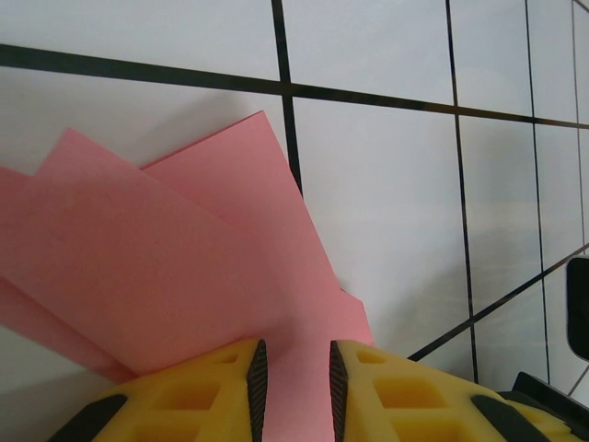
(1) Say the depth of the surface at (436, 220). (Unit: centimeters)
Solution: 15.5 cm
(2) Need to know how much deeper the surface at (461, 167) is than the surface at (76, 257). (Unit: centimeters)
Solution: 9.9 cm
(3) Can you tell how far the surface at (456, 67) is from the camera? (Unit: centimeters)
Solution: 16.9 cm
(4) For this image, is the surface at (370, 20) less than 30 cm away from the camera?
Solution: Yep
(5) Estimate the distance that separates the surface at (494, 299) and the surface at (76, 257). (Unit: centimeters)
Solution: 19.4 cm
